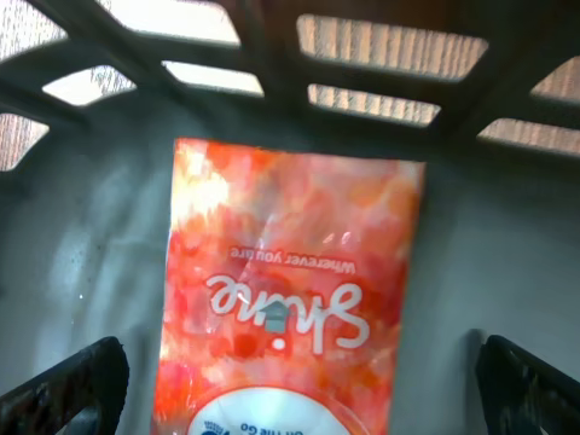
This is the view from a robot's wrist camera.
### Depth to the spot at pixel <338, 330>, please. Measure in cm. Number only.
7.6

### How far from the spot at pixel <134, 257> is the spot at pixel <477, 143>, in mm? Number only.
96

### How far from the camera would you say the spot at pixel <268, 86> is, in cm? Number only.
8.2

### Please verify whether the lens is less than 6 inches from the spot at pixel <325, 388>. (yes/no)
yes

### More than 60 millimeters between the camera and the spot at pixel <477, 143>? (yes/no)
yes

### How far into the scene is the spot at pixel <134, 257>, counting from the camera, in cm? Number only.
11.4

